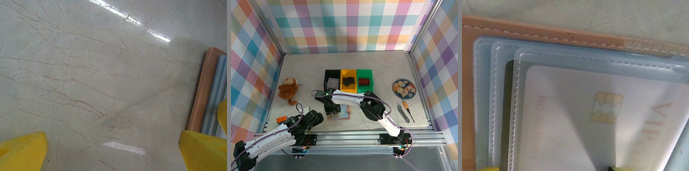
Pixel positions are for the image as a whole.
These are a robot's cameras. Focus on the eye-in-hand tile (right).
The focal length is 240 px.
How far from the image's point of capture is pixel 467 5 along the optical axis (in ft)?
0.24

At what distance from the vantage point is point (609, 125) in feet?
0.30

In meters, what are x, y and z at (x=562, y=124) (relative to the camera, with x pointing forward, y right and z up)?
(0.089, -0.005, -0.015)

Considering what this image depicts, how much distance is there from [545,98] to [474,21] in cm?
3.4

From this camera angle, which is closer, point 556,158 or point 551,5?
point 551,5

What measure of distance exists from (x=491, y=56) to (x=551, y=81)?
0.072 ft

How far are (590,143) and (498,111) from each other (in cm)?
3.7

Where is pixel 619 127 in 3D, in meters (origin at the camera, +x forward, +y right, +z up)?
(0.092, 0.017, -0.016)

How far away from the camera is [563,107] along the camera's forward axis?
0.09 m

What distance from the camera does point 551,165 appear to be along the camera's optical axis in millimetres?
97

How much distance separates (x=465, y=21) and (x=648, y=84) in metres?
0.07

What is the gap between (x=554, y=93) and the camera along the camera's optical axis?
0.275 ft

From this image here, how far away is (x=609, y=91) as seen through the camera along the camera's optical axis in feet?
0.28

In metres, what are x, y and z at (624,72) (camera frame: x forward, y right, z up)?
(0.083, 0.016, 0.004)

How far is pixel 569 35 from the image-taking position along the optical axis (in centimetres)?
7.8

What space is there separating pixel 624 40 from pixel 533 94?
0.04 m

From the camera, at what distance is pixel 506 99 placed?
8.4 centimetres

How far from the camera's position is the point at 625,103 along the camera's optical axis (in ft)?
0.29

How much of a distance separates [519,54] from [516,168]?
1.90 inches
